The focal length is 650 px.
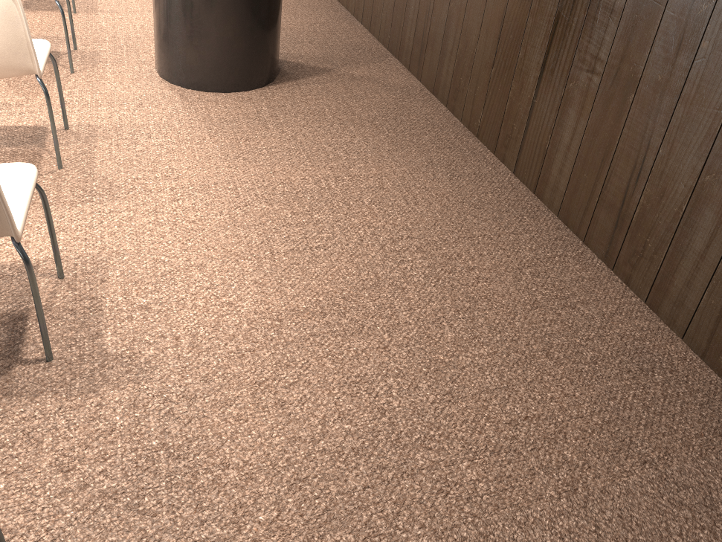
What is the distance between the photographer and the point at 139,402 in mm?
2071

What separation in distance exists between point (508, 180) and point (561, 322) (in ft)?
3.60

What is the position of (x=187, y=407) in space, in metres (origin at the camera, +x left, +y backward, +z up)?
(0.53, -2.08, -0.41)

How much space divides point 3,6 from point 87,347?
1.42 m

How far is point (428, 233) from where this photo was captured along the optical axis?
2.97 meters

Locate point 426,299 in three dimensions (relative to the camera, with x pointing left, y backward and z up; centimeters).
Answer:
(-26, -261, -11)

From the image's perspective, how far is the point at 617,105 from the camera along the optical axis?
8.86ft

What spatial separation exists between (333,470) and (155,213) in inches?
57.0

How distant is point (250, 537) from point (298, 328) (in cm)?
77

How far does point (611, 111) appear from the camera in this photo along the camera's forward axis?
108 inches

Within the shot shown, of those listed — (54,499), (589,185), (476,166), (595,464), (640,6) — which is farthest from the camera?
(476,166)

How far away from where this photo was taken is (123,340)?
88.8 inches

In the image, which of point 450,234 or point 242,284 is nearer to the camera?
point 242,284

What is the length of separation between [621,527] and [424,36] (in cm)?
329

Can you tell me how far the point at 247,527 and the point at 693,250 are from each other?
183 centimetres

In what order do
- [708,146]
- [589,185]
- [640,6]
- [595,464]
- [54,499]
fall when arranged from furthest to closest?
[589,185]
[640,6]
[708,146]
[595,464]
[54,499]

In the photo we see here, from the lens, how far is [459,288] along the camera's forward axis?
8.81 feet

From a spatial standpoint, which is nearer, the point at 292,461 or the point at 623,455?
the point at 292,461

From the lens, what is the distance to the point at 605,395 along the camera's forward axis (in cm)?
232

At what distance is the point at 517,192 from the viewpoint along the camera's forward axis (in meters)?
3.37

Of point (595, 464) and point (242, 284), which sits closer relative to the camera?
point (595, 464)

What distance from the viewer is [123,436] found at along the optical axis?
1.97 metres

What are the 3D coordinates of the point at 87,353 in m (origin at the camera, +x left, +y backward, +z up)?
(0.89, -2.19, -0.26)
